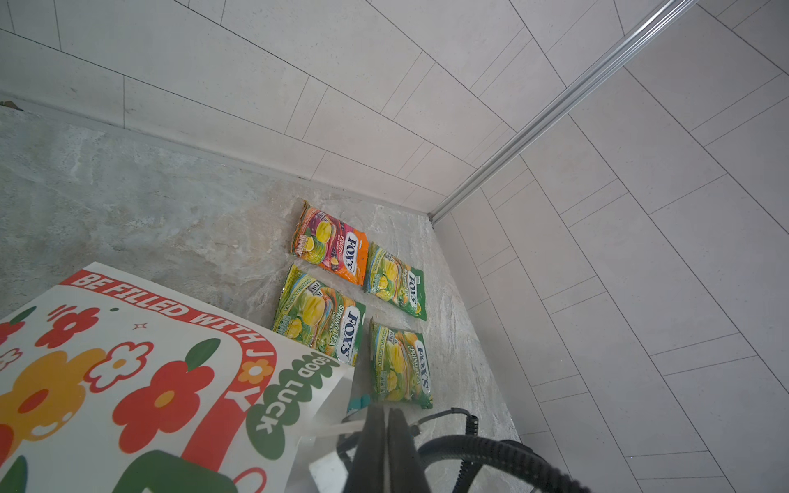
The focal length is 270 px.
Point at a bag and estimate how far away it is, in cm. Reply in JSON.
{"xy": [333, 245], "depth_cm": 55.9}
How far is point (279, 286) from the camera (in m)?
0.472
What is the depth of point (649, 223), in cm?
57.0
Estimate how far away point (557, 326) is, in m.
0.680
